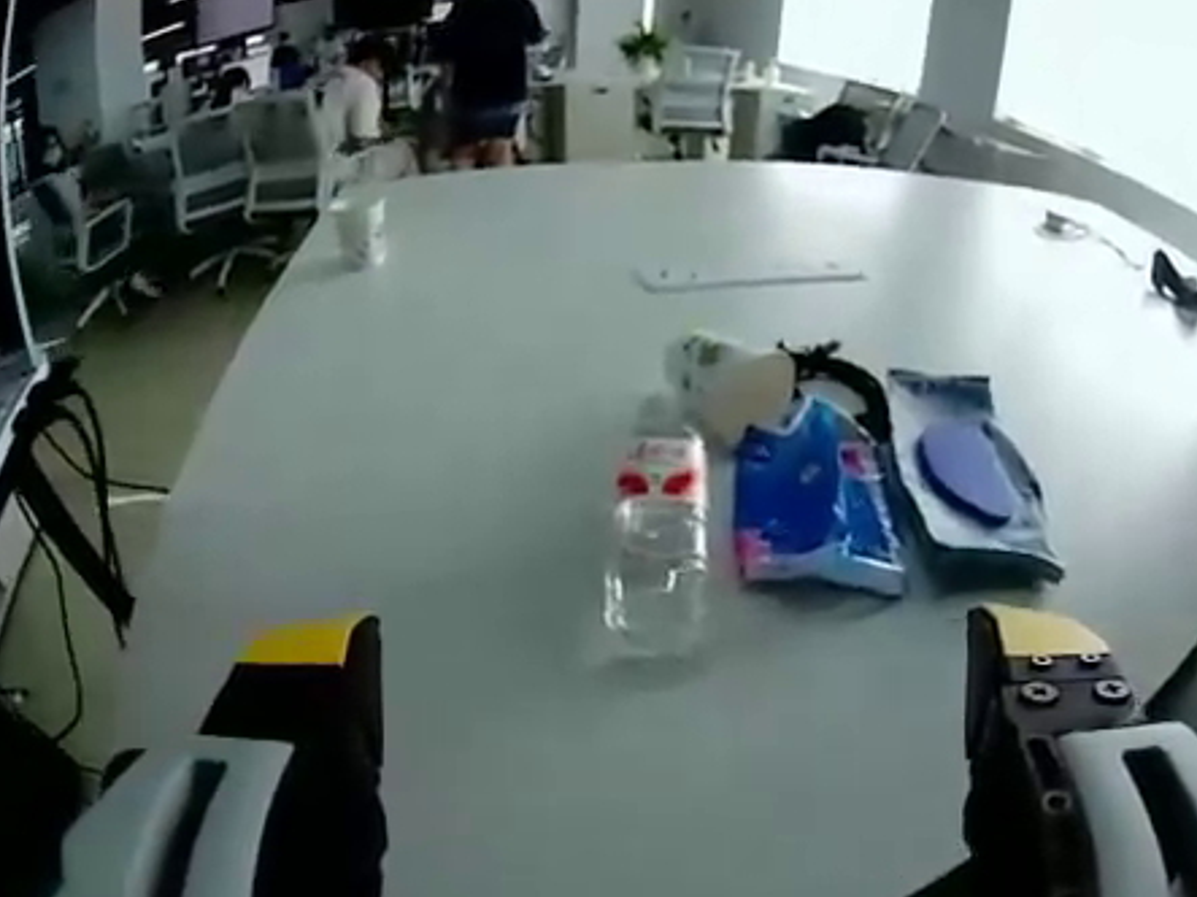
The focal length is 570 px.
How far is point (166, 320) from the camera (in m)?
1.944
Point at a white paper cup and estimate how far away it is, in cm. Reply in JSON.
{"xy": [358, 212], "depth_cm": 59.2}
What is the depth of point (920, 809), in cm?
19.0
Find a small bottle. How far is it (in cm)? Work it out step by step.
Position in the image: (657, 574)
Edge pixels: (614, 523), (703, 528)
Span in the image = sqrt((703 - 614)^2 + (528 - 523)^2) = 89 px
True span: about 4.4 cm
Depth = focal length * true span / span in the image = 570 * 4.4 / 89 = 28.2 cm
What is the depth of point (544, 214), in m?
0.807
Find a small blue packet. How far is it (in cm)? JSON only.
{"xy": [811, 520], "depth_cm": 31.7}
